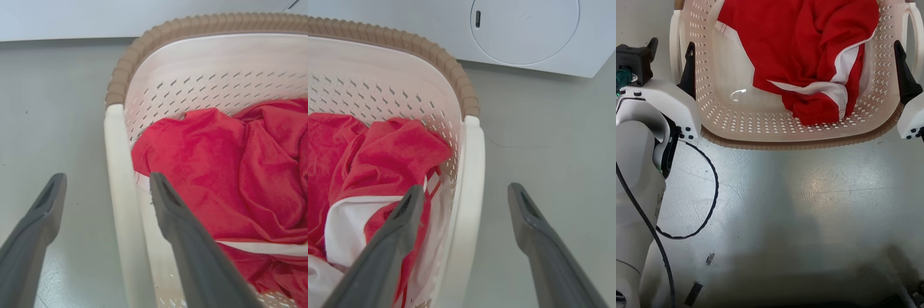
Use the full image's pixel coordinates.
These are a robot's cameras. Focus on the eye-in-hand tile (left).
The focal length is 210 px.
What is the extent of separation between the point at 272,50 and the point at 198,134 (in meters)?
0.095

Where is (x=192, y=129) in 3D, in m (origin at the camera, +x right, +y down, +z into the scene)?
(0.039, -0.026, 0.235)

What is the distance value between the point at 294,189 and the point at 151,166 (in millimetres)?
130

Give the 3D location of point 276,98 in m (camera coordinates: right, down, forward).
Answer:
(0.123, -0.057, 0.237)

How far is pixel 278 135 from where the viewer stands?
223mm

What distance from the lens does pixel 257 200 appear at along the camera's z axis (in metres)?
0.222

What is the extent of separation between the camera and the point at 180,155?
23.3 centimetres

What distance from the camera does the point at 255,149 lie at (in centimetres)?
22.1

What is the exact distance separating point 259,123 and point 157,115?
3.92 inches

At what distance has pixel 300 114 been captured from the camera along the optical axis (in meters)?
0.223

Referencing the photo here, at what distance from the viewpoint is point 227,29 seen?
158mm

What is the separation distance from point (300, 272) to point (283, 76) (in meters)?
0.171

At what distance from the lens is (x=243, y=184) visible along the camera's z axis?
226mm

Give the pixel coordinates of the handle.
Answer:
(117, 150)

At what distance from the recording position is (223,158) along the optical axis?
0.776 feet
